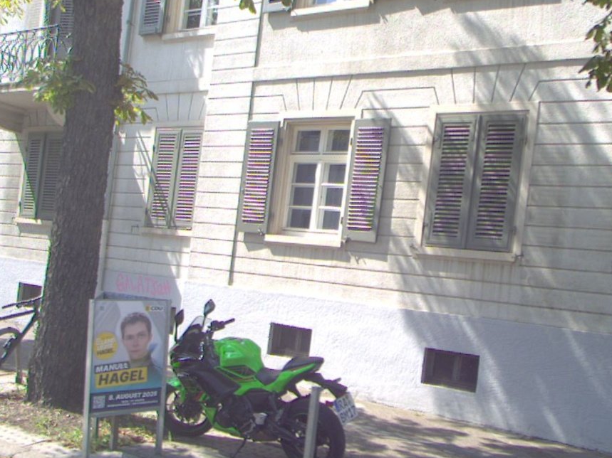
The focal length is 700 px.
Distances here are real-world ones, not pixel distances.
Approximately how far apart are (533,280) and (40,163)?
10197 millimetres

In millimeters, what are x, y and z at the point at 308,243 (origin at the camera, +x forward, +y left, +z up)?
(10249, -54, -211)

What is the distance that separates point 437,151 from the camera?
30.5 feet

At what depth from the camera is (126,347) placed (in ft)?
18.1

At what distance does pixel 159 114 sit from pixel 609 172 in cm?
783

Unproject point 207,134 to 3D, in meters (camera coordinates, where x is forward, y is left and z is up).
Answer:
(11.73, 1.58, 1.47)

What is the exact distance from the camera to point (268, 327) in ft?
34.4

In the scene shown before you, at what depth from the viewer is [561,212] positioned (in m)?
8.30

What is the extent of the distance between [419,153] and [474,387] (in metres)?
3.07

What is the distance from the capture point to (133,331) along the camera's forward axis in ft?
18.2

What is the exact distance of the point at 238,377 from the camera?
5.84 metres

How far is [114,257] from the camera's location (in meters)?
13.0

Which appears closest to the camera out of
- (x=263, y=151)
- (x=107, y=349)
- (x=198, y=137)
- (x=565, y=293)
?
(x=107, y=349)

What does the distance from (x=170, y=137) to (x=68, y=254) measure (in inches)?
244

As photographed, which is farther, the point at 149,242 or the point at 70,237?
the point at 149,242

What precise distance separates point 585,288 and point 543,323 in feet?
2.11

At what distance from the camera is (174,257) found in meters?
12.2

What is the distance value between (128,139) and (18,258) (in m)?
3.65

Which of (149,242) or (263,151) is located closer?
(263,151)

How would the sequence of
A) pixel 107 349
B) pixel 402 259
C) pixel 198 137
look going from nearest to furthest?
pixel 107 349 → pixel 402 259 → pixel 198 137

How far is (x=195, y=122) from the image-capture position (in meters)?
12.3

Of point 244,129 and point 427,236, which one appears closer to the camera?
point 427,236

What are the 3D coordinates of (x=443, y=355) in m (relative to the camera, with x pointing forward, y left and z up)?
(9.08, -1.81, -1.61)
